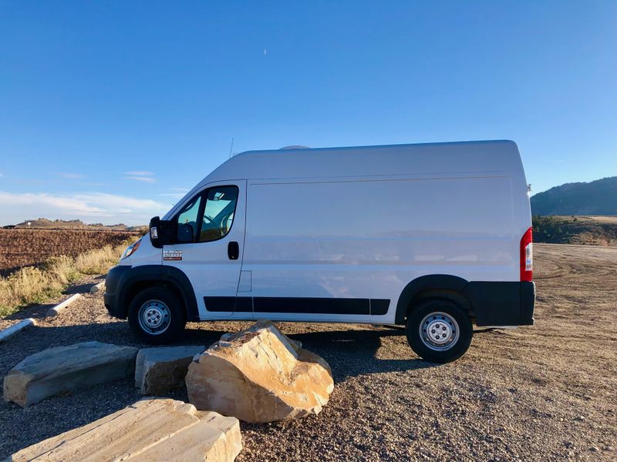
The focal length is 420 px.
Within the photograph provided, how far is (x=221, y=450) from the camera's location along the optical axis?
2883mm

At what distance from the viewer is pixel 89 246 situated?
30.4 metres

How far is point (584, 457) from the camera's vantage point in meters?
3.30

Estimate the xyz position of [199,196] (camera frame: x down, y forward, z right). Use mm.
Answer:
(-485, 5992, -1541)

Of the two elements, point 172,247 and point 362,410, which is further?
point 172,247

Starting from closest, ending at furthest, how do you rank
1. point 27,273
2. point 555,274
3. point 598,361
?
1. point 598,361
2. point 27,273
3. point 555,274

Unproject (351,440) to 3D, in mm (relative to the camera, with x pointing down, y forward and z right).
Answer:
(1735, 3518, 355)

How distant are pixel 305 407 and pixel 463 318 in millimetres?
2594

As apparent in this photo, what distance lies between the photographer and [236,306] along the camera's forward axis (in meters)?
5.87

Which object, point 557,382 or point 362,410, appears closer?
point 362,410

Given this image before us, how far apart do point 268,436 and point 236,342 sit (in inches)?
36.6

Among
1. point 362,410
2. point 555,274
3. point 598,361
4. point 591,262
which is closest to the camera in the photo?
point 362,410

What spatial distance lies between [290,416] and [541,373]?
3.31m

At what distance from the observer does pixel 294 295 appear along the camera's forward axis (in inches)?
225

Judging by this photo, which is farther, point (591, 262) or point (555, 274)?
point (591, 262)

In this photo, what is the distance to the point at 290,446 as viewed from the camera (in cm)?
343

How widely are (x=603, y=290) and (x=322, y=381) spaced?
440 inches

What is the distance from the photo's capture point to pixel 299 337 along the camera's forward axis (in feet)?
22.6

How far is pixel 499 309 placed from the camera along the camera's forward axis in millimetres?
5297

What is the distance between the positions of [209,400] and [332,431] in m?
1.12

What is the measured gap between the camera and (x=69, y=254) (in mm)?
25625

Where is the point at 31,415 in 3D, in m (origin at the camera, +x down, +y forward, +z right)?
(1.75, 4.02, -2.63)

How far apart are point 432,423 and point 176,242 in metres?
4.01
